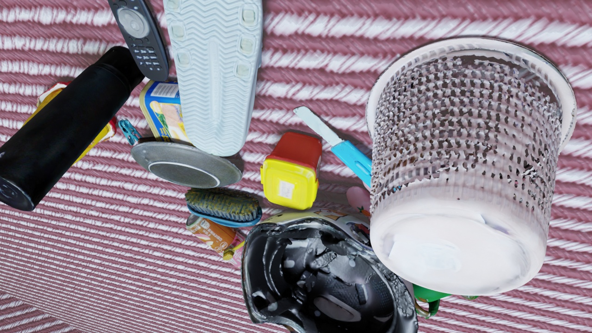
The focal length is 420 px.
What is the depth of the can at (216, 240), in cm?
84.3
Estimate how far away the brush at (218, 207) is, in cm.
76.3
